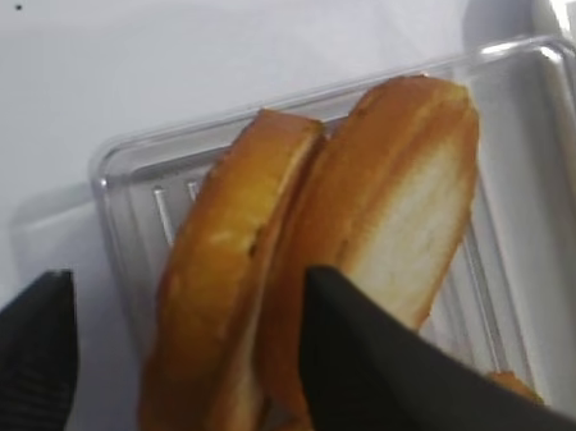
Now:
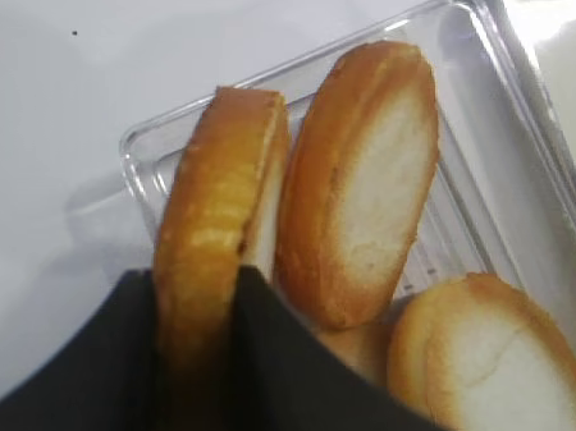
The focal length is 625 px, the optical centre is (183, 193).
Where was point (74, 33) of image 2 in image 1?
[17, 7]
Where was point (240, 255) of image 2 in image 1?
moved
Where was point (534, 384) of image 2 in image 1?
out of view
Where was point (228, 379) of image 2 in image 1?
on the gripper
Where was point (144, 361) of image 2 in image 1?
on the gripper
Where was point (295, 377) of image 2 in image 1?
on the gripper
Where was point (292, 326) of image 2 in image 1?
on the gripper
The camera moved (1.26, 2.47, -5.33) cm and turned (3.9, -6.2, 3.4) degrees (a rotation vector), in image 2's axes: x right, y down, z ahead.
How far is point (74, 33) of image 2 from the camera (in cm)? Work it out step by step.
Same point in image 1: (17, 7)
Lens distortion: small
With the camera's turn undone = (17, 7) rotated by (-3.9, 6.2, -3.4) degrees = (81, 64)
Shift in y = 64 - 33 = 31 px
Pixels from centre = 64 - 193 = -129 px
Depth = (focal length * move down - pixels from centre * move ahead) / shift = (625 * 2.47 - (-129) * (-5.33)) / 31 = (1543.75 - 687.57) / 31 = 856.18 / 31 = 27.6 cm
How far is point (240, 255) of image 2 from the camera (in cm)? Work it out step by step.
Same point in image 1: it moved, so can't triangulate
Estimated depth ~ 10.6 cm
